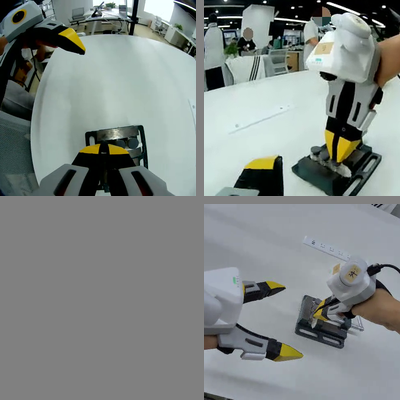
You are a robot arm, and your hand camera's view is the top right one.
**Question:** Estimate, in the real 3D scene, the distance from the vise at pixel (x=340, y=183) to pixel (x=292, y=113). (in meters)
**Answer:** About 0.365 m, straight-line.

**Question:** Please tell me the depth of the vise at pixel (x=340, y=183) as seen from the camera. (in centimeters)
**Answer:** I'd say 22.7 cm.

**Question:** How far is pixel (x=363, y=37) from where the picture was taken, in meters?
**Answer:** Close to 0.137 m.

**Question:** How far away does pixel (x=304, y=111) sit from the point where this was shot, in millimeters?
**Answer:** Maybe 586 mm.

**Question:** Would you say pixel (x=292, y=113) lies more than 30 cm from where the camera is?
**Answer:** Yes

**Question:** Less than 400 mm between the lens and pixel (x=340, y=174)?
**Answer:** Yes

